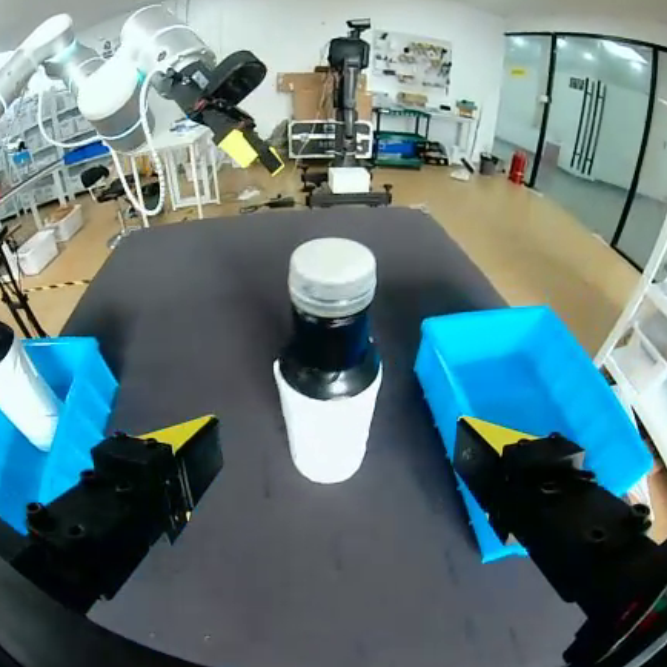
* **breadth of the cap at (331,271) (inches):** 1.5
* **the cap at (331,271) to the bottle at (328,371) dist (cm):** 5.4
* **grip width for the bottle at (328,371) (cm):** 6.0
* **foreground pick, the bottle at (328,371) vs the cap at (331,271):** cap
